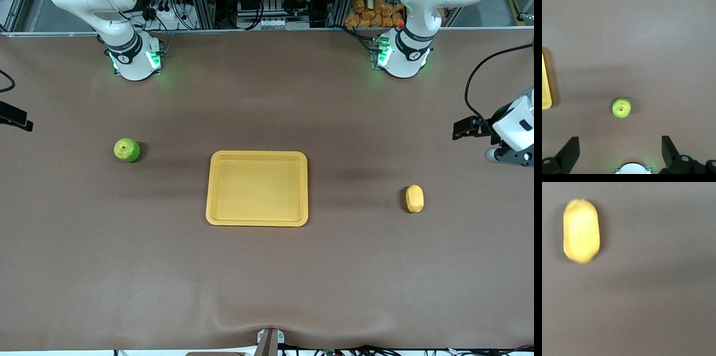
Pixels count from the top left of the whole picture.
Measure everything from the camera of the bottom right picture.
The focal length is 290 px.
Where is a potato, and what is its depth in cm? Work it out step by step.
Pixel: (580, 231)
Edge pixels: (581, 198), (581, 263)
Span in the image = 263 − 198 = 65 px
Physical span ≈ 9.2 cm
Depth = focal length × physical span ÷ span in the image = 290 × 9.2 ÷ 65 = 41.0 cm
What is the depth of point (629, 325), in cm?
50.7
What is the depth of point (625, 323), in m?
0.51
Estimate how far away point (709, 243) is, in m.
0.47
